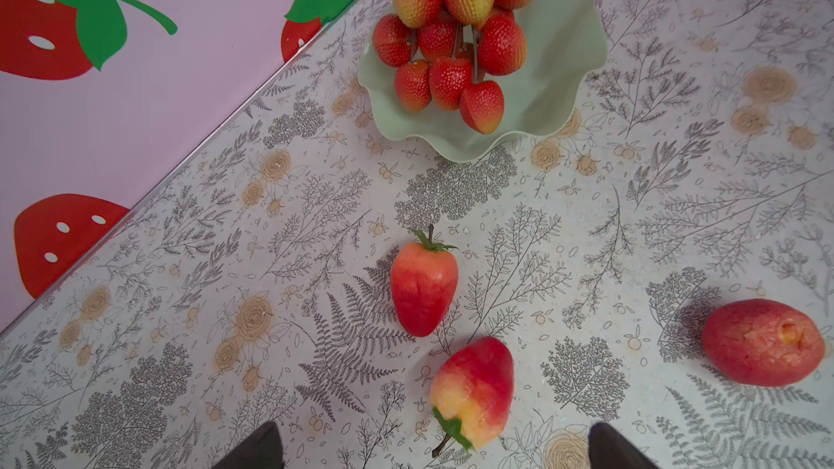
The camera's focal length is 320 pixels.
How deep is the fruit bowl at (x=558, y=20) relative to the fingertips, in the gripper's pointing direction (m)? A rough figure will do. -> The forward offset of the fruit bowl at (x=558, y=20) from the gripper's fingertips along the approach axis is 0.28 m.
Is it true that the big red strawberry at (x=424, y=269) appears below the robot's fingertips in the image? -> No.
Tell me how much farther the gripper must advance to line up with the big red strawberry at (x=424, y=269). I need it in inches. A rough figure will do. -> Looking down the gripper's axis, the fingertips are behind the big red strawberry at (x=424, y=269) by 6 in.
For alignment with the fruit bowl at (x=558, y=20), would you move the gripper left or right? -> To reach the fruit bowl at (x=558, y=20), the hand has to go right.
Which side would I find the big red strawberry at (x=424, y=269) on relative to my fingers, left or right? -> With respect to the fingers, the big red strawberry at (x=424, y=269) is located on the left.
